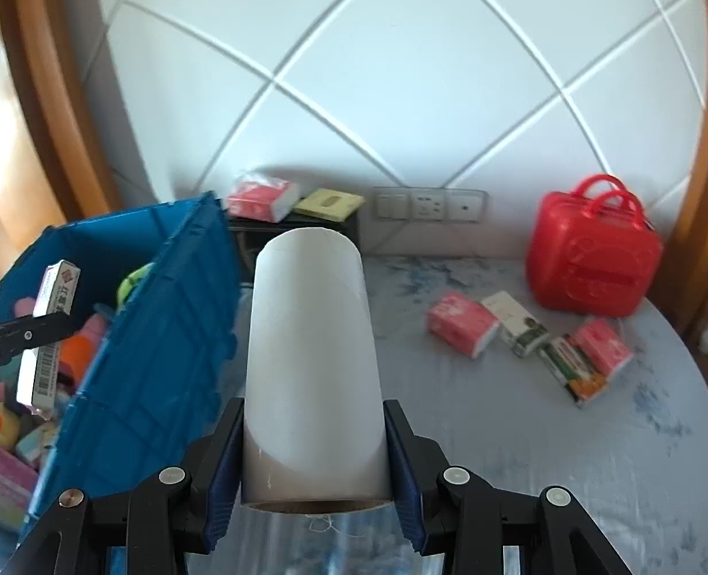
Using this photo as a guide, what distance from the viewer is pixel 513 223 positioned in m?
0.769

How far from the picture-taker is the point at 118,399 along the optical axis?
249mm

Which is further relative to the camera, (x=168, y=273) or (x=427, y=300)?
(x=427, y=300)

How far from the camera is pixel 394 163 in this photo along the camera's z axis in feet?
2.321

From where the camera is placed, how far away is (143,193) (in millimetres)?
759

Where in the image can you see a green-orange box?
[570, 365]

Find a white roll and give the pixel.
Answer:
[313, 359]

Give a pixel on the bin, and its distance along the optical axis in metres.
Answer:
(149, 376), 0.300 metres

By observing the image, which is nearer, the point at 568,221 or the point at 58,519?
the point at 58,519

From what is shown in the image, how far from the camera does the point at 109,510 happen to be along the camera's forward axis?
5.3 cm

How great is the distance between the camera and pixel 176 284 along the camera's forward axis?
367 mm

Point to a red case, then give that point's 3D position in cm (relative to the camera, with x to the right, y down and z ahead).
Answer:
(591, 257), at (46.0, -6.8, 56.9)

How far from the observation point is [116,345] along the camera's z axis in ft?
0.889

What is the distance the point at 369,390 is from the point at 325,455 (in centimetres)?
2.6

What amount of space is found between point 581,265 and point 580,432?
0.307 meters

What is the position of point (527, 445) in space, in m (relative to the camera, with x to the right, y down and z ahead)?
(0.281, 0.239, 0.470)

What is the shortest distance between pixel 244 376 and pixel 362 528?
332 mm

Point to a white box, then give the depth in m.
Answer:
[517,322], 0.623 m

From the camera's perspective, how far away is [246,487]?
0.082 meters

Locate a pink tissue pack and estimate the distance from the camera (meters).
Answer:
(462, 322), 0.597 meters

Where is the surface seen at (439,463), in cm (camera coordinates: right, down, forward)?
(2.2, 4.3, 7.9)

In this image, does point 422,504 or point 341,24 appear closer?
point 422,504

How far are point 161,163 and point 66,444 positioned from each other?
70.5cm
